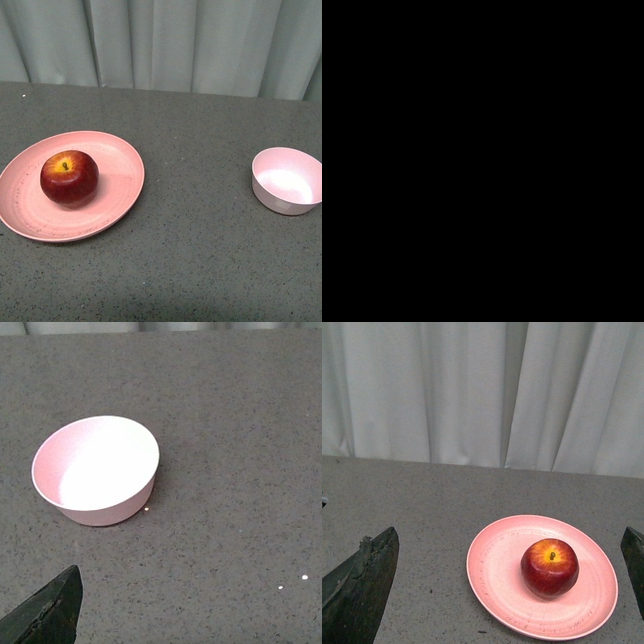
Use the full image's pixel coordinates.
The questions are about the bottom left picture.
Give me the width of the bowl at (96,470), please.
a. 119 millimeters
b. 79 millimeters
a.
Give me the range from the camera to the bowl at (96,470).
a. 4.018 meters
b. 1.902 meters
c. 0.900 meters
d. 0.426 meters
d.
